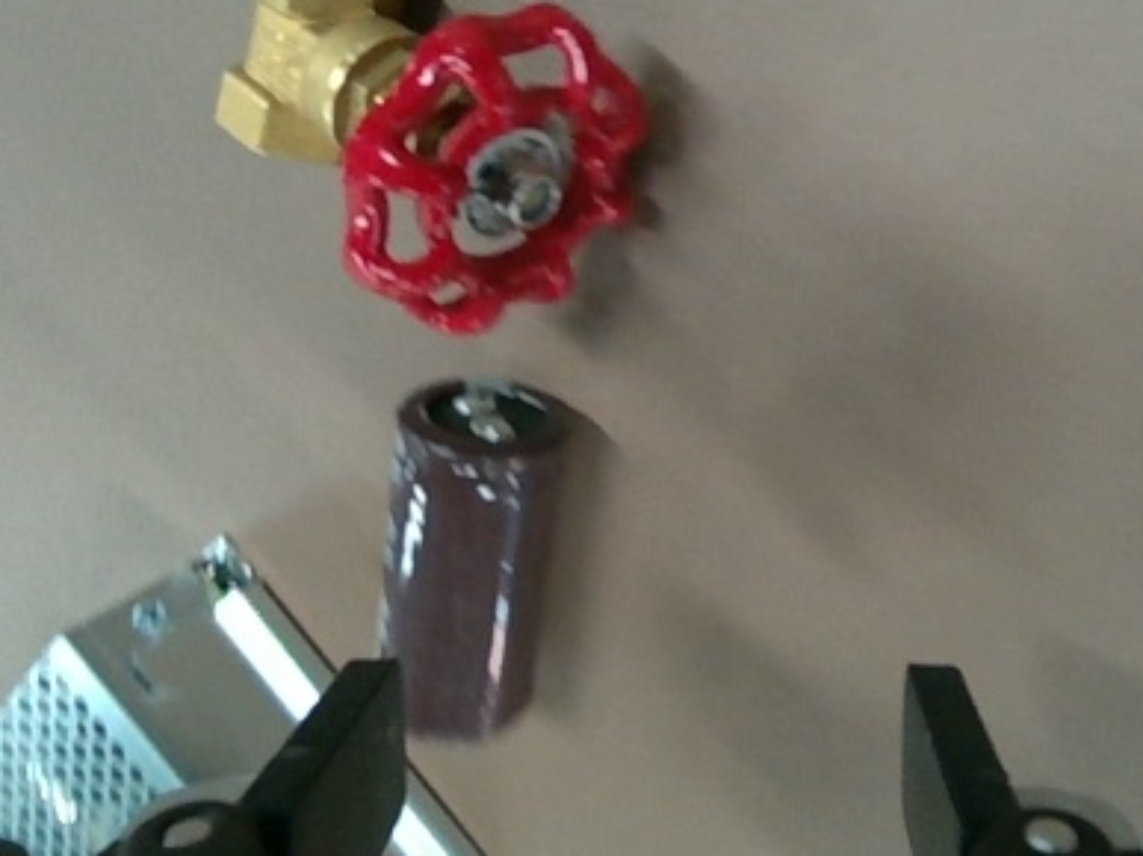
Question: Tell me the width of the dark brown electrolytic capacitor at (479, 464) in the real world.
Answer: 3 cm

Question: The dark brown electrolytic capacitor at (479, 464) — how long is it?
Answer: 7 cm

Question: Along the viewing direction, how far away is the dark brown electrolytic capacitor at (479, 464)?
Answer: 19 cm

